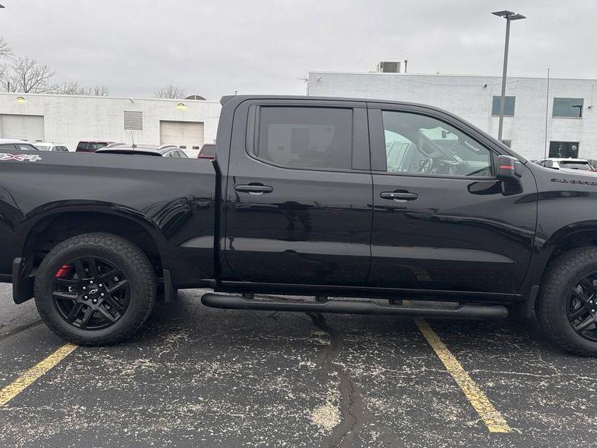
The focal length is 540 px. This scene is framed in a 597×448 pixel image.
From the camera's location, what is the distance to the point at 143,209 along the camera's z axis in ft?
13.2

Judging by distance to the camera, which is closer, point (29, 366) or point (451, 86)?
point (29, 366)

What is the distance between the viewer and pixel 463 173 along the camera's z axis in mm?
4066

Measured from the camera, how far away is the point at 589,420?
3268 mm

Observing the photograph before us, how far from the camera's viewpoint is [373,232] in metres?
3.97

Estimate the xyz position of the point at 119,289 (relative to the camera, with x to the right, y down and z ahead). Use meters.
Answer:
(-1.40, 0.52, 4.23)

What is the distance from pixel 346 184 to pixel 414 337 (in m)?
1.59

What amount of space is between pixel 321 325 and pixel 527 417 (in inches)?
82.0

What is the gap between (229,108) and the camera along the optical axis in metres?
4.28

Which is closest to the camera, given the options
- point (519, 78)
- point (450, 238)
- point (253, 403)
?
point (253, 403)

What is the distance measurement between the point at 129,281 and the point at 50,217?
779 mm

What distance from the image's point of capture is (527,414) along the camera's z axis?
3.32 meters

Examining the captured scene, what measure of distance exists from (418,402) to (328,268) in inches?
45.2

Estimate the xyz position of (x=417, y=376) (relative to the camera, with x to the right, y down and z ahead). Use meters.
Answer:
(0.85, 1.09, 3.82)

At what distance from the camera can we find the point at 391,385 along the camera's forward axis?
367 centimetres

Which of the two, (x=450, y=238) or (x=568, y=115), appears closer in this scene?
(x=450, y=238)

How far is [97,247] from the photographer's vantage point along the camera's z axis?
409 cm

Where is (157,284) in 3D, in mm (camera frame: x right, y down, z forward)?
(-1134, 486, 4342)

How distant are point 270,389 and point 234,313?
1.78 metres

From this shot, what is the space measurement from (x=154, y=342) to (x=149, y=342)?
45mm

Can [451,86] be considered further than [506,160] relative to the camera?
Yes

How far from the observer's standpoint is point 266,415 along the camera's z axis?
127 inches

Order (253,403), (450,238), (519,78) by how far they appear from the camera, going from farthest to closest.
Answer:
(519,78), (450,238), (253,403)
